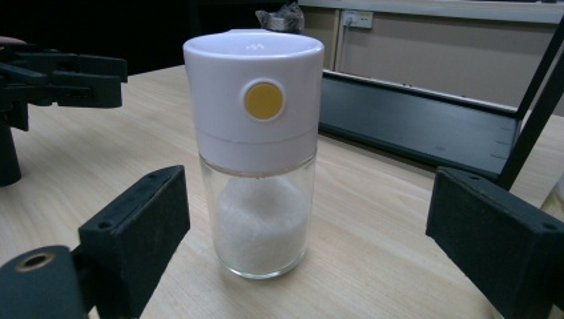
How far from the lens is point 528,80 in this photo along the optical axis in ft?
4.256

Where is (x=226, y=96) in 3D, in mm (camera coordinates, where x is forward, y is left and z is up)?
(109, 21, 24)

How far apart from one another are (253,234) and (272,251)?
0.016 meters

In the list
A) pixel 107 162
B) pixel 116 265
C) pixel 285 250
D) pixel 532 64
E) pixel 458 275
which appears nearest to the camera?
pixel 116 265

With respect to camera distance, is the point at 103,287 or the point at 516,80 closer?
the point at 103,287

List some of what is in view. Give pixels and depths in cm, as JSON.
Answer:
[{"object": "white-capped sugar dispenser", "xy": [257, 150], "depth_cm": 12.0}]

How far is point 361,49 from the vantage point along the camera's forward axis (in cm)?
170.0

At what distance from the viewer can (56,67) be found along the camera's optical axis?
25.9 centimetres

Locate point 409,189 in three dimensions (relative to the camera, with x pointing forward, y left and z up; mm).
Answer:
(255, -112, -26)

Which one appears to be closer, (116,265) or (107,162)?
(116,265)

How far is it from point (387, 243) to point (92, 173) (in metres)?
0.261

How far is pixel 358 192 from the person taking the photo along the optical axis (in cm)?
24.9

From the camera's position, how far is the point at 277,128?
4.56 inches

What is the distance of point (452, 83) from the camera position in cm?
148.3

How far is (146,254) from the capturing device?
0.071 m

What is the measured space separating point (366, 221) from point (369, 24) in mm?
1647

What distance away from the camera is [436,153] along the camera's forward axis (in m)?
0.291
